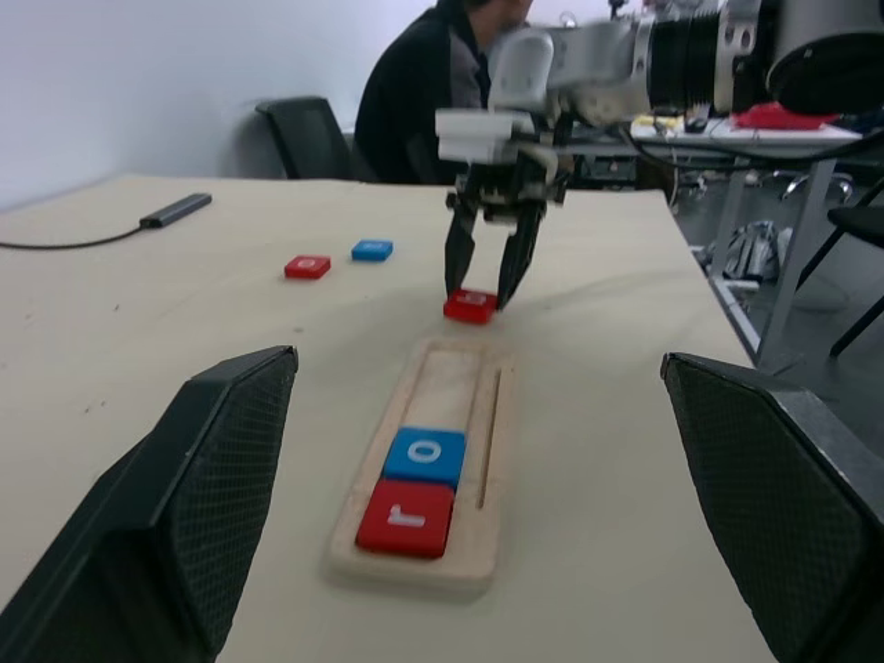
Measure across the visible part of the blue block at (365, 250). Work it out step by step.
True size ≈ 3.8 cm
Endpoints: (351, 250), (391, 252)
Apparent size = √((391 - 351)² + (252 - 250)²) = 40 px
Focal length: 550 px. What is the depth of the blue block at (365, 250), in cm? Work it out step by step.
Distance from the camera = focal length × true size / apparent size = 550 × 3.8 / 40 = 52.2 cm
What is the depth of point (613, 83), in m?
0.326
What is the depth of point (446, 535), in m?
0.215
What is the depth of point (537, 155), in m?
0.343
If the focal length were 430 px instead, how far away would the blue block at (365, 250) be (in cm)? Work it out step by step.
Distance from the camera = focal length × true size / apparent size = 430 × 3.8 / 40 = 40.9 cm
